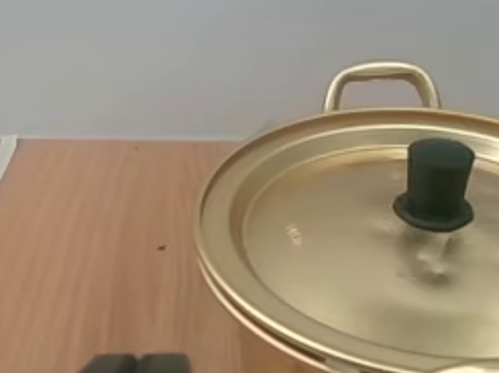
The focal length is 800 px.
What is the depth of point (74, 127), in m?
0.494
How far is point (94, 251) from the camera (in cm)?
39.7
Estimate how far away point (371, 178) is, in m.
0.311
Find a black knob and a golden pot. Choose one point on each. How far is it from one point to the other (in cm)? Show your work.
Black knob: pixel (438, 166), depth ~ 26.4 cm
Golden pot: pixel (445, 282), depth ~ 25.2 cm
Offset in the image plane ~ 3.8 cm
Depth offset = 26.4 - 25.2 = 1.2 cm
Total distance = sqrt(offset in the image plane**2 + depth offset**2) = sqrt(3.8**2 + 1.2**2) = 4.0 cm
